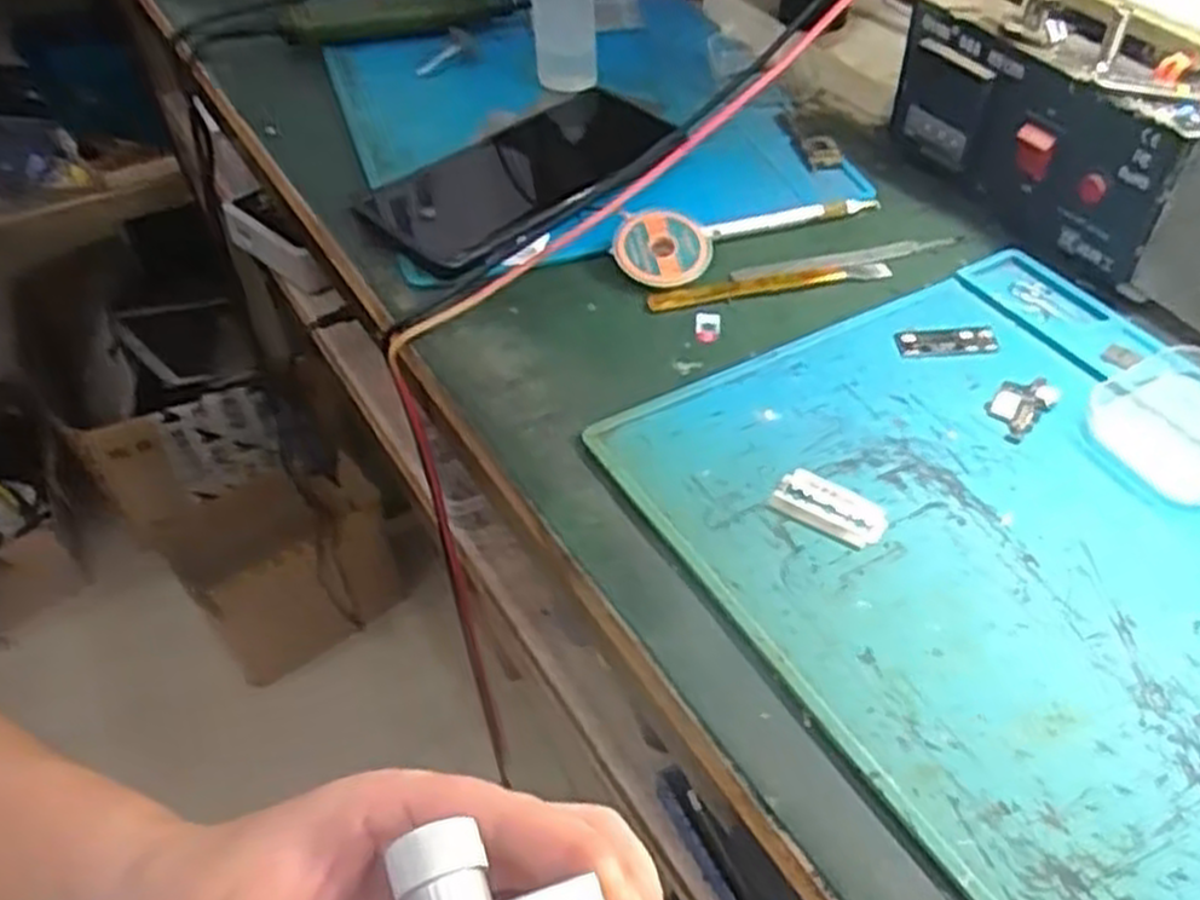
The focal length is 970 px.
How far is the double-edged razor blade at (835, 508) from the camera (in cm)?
36.2
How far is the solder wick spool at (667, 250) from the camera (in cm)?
46.8
